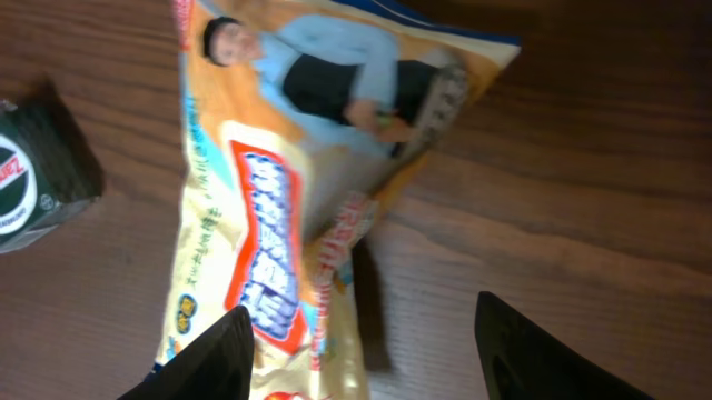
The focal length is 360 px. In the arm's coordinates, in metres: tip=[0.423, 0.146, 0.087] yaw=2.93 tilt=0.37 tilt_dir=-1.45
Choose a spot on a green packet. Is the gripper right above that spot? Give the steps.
Green packet: pixel (50, 171)
Spot straight below the gripper: (376, 251)
Error right in the picture ≈ -0.168 m
Error up in the picture ≈ 0.042 m
Picture right, in the arm's axes = (cos(yaw), sin(yaw)) = (cos(2.93), sin(2.93)) = (-0.978, 0.210)
Picture up, in the arm's axes = (-sin(yaw), cos(yaw)) = (-0.210, -0.978)
Move = error right · picture right + error up · picture up = -0.168 · (-0.978, 0.210) + 0.042 · (-0.210, -0.978) = (0.155, -0.076) m
Goal = tip + move = (0.423, 0.146) + (0.155, -0.076) = (0.578, 0.070) m
Distance to move = √(0.155² + (-0.076)²) = 0.173 m
Lined up (within 0.02 m)? 0.173 ≥ 0.02, so no
